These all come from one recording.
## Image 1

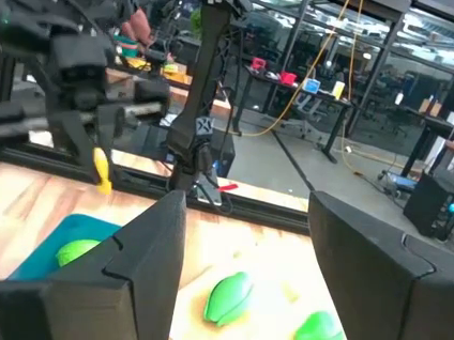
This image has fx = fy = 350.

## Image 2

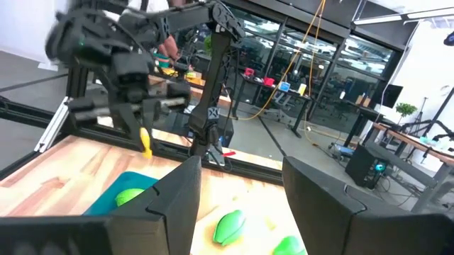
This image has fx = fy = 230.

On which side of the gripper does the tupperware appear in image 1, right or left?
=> left
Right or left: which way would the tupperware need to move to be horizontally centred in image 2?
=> right
